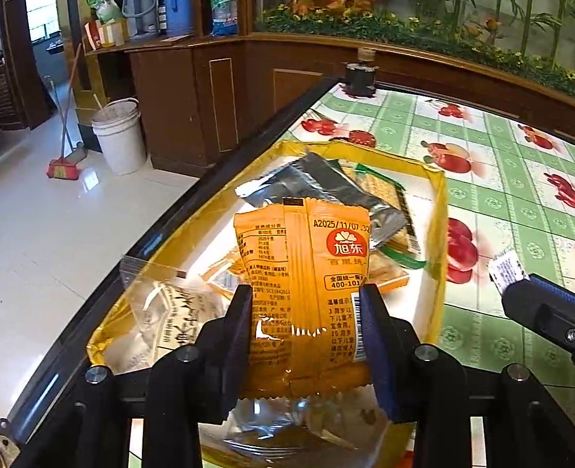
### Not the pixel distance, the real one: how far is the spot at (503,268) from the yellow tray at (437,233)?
125 mm.

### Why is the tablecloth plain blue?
It isn't plain blue; it's green and white checked with red fruit or flower-like patterns.

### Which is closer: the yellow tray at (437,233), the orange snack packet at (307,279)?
The orange snack packet.

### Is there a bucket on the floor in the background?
Yes, there is.

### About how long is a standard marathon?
About 42 kilometres (26.2 miles).

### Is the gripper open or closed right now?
It is partly open, with its two dark fingers on either side of an orange packet.

